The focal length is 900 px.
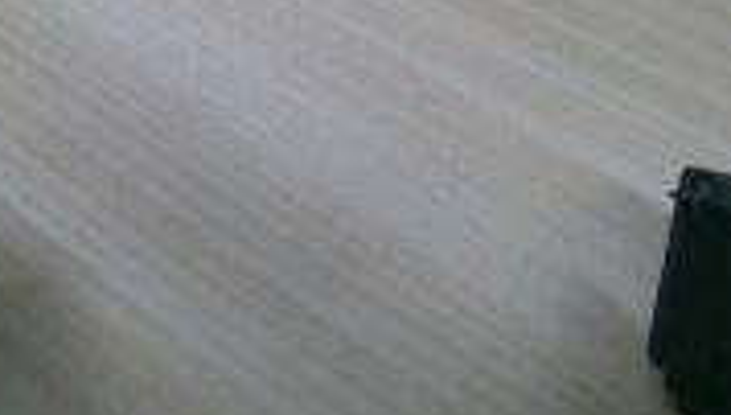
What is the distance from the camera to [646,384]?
0.107 meters

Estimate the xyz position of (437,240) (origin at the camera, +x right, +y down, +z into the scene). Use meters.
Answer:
(0.008, 0.004, 0.111)

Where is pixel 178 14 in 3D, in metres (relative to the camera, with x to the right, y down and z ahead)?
(-0.026, -0.027, 0.120)

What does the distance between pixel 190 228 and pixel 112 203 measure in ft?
0.033

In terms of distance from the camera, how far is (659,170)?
120 mm

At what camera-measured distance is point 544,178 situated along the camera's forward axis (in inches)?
4.60

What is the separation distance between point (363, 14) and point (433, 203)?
1.17 inches

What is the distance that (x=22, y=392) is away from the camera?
96 mm

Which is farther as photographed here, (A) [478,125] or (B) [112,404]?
(A) [478,125]

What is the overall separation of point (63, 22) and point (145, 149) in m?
0.024

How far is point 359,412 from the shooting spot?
101mm

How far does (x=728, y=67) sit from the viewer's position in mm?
129

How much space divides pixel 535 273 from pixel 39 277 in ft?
0.193

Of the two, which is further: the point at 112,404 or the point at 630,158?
the point at 630,158

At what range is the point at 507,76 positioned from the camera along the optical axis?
12.3cm

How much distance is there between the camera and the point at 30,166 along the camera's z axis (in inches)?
4.22

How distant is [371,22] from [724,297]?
0.060 metres

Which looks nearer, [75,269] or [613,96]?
[75,269]

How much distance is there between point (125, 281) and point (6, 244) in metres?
0.015

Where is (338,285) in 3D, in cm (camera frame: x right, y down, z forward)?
(-0.4, 0.9, 10.7)

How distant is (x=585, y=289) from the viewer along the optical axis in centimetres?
11.1
